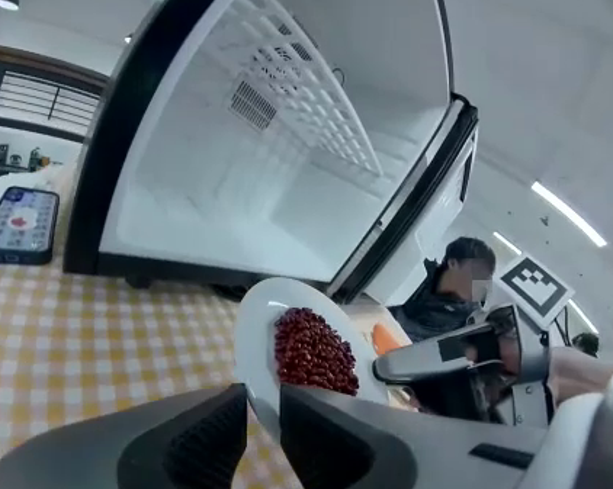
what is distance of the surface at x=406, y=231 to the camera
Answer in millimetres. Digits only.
400

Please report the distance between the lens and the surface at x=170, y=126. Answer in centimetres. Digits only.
26.3

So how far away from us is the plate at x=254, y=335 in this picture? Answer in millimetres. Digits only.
122

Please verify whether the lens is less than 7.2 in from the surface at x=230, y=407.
yes

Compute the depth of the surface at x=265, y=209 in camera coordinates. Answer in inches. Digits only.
19.3

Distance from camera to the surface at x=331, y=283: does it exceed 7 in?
yes

